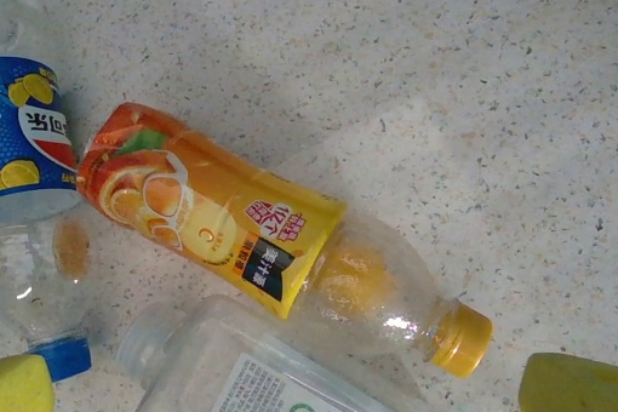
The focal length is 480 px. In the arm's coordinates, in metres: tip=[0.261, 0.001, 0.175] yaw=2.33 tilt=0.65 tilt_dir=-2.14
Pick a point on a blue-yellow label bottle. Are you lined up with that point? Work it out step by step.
Blue-yellow label bottle: at (9, 137)
Going straight down, the gripper lands at: (331, 326)
Error right in the image ≈ -0.161 m
Error up in the image ≈ 0.093 m
Image right, in the arm's axes = (cos(yaw), sin(yaw)) = (cos(2.33), sin(2.33)) = (-0.688, 0.725)
Image up, in the arm's axes = (-sin(yaw), cos(yaw)) = (-0.725, -0.688)
Move = error right * image right + error up * image up = -0.161 * (-0.688, 0.725) + 0.093 * (-0.725, -0.688) = (0.043, -0.181) m
Target = tip + move = (0.261, 0.001) + (0.043, -0.181) = (0.304, -0.180) m
Length of the move = sqrt(0.043^2 + (-0.181)^2) = 0.186 m
Lined up (within 0.02 m)? 0.186 >= 0.02, so no
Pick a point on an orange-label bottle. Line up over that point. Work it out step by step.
Orange-label bottle: at (215, 216)
Going straight down, the gripper lands at: (331, 326)
Error right in the image ≈ -0.049 m
Error up in the image ≈ 0.048 m
Image right, in the arm's axes = (cos(yaw), sin(yaw)) = (cos(2.33), sin(2.33)) = (-0.688, 0.725)
Image up, in the arm's axes = (-sin(yaw), cos(yaw)) = (-0.725, -0.688)
Move = error right * image right + error up * image up = -0.049 * (-0.688, 0.725) + 0.048 * (-0.725, -0.688) = (-0.001, -0.069) m
Target = tip + move = (0.261, 0.001) + (-0.001, -0.069) = (0.260, -0.068) m
Length of the move = sqrt((-0.001)^2 + (-0.069)^2) = 0.069 m
Lined up before the move (within 0.02 m)? 0.069 >= 0.02, so no
